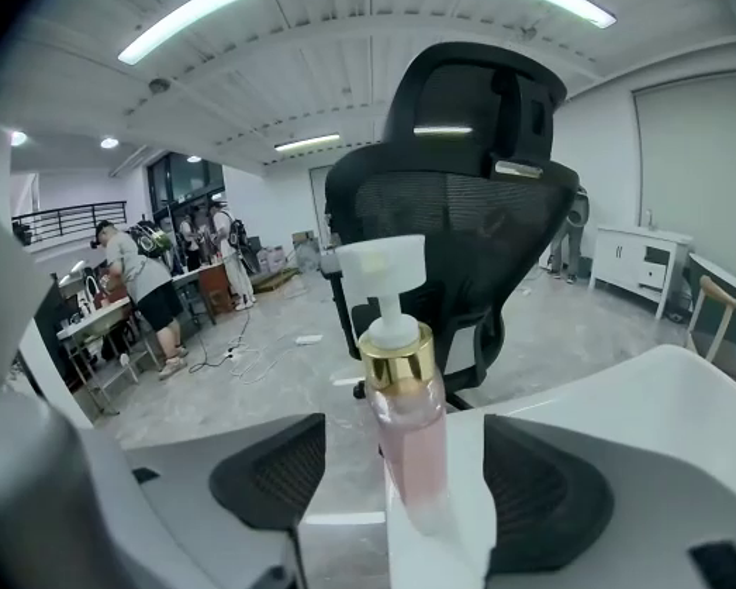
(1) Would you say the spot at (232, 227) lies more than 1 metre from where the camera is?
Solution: Yes
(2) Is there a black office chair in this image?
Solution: Yes
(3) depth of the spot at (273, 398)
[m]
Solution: 1.153 metres
